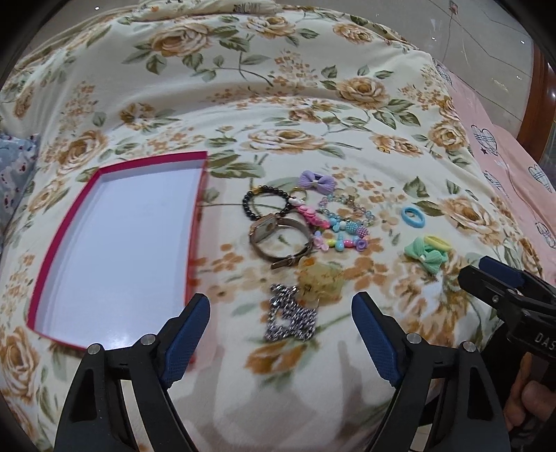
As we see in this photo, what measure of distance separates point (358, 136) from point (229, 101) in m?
0.35

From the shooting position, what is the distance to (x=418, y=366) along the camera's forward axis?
0.05m

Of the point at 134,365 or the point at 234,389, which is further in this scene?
the point at 234,389

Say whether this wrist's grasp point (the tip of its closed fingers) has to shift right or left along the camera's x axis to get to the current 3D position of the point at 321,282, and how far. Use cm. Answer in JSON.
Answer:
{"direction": "right", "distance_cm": 3.1}

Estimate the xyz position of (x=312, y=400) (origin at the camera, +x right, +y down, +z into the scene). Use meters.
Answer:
(0.021, 0.109, 0.112)

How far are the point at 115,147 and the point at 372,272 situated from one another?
57.8cm

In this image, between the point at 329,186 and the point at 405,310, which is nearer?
the point at 405,310

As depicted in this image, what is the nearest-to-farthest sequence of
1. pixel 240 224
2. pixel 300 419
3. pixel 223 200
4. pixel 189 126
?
pixel 300 419
pixel 240 224
pixel 223 200
pixel 189 126

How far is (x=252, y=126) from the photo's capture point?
1.349ft

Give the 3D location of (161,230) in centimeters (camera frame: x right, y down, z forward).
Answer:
(-13.9, -0.9, 22.0)

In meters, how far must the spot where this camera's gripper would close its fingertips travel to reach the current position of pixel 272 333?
0.04

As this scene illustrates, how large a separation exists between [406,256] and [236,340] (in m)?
0.19

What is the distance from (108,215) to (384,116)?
2.433ft

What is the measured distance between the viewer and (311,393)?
0.12m

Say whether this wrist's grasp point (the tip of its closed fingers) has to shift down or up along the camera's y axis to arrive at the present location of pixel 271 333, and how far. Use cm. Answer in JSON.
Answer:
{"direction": "down", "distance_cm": 3.8}

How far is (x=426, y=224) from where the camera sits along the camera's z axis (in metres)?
0.24

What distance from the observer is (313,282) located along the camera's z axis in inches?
6.32

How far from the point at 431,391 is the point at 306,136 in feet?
1.46

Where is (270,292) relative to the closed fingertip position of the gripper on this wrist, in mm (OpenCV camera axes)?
(-9, 12, 49)

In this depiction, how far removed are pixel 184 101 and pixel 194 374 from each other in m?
0.58

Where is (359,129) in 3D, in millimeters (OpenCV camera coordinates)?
(193, -266, 453)

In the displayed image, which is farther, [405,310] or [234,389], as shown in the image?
[405,310]

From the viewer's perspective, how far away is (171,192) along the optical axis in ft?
0.86

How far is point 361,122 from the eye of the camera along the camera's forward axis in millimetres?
495

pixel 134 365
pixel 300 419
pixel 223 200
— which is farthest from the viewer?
pixel 223 200

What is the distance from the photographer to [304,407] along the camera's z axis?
0.11m

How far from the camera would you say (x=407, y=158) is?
0.38m
